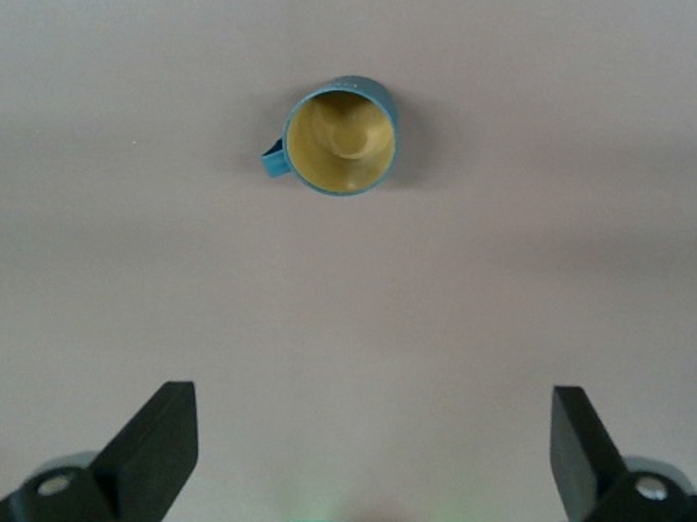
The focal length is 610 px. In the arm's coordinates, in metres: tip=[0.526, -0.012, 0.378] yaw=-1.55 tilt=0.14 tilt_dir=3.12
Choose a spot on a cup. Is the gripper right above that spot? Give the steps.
Cup: at (342, 137)
Spot straight below the gripper: (406, 133)
Offset right in the picture ≈ -0.056 m
Offset up in the picture ≈ -0.004 m
Picture right, in the arm's axes = (cos(yaw), sin(yaw)) = (cos(-1.55), sin(-1.55)) = (0.021, -1.000)
Picture up, in the arm's axes = (-sin(yaw), cos(yaw)) = (1.000, 0.021)
Move = offset right × picture right + offset up × picture up = -0.056 × (0.021, -1.000) + (-0.004) × (1.000, 0.021) = (-0.005, 0.056) m
New position = tip + move = (0.526, -0.012) + (-0.005, 0.056) = (0.521, 0.044) m
Length of the move = √((-0.005)² + 0.056²) = 0.056 m
Lined up (within 0.02 m)? 0.056 ≥ 0.02, so no
